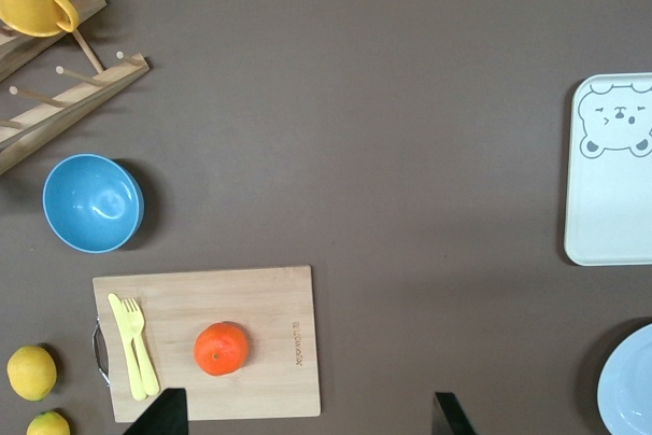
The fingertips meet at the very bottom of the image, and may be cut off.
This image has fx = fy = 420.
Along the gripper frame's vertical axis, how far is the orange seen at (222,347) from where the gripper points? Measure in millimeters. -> Move the gripper 98 millimeters down.
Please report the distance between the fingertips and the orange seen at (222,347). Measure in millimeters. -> I'd put it at 445 millimeters.
